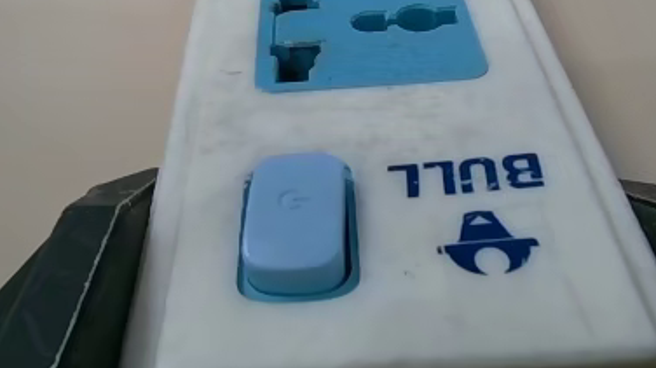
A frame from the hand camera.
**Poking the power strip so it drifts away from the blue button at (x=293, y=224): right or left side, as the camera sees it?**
left

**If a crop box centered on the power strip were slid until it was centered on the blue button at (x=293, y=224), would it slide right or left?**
left

